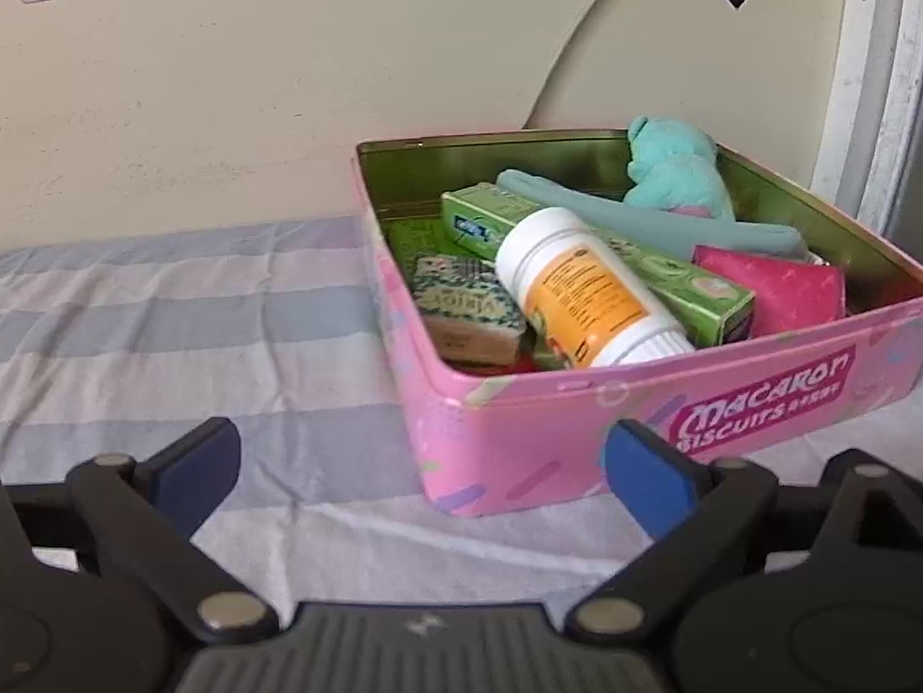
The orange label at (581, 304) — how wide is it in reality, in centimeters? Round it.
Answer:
4 centimeters
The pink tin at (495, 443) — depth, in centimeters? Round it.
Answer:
23 centimeters
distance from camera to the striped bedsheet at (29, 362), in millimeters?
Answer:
332 millimeters
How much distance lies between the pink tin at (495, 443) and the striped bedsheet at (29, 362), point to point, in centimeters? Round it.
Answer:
28 centimeters
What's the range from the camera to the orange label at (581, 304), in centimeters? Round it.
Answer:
26 centimeters
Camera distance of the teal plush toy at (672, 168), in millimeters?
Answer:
452 millimeters
